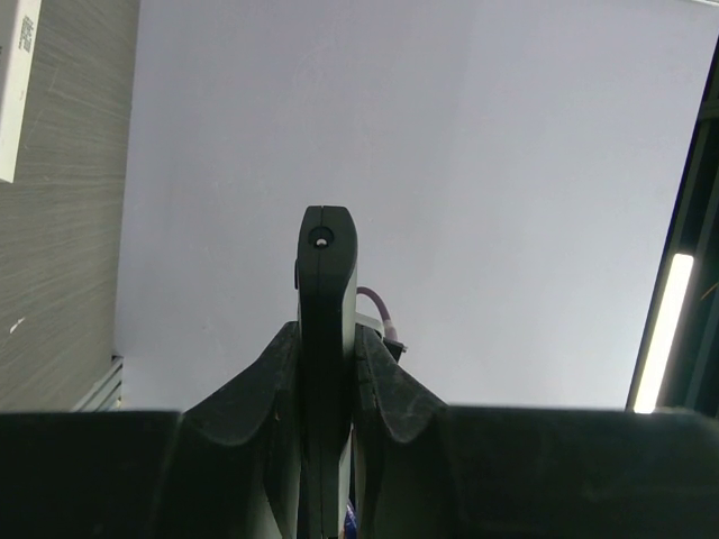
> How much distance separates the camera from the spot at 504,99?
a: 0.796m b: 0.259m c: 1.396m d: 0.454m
a
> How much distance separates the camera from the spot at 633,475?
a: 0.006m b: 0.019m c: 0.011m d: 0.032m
d
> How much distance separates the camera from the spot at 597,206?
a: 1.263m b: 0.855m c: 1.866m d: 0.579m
b
